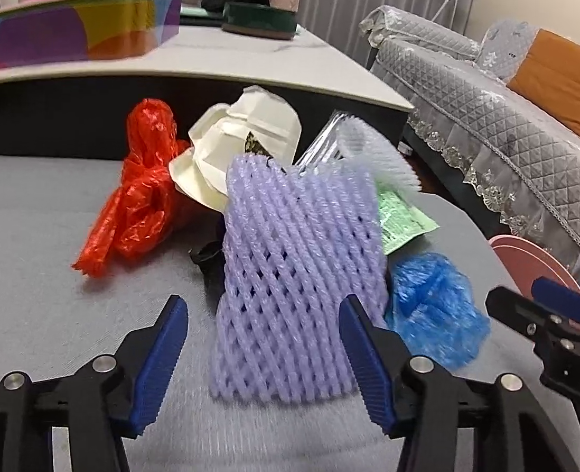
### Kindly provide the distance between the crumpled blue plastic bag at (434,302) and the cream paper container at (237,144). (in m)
0.194

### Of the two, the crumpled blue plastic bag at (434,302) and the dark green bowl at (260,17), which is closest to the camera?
crumpled blue plastic bag

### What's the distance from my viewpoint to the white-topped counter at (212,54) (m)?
0.330

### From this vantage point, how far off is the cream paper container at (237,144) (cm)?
24.8

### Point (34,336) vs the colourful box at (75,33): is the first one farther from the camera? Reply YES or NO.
NO.

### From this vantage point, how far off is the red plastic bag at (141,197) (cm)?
20.2

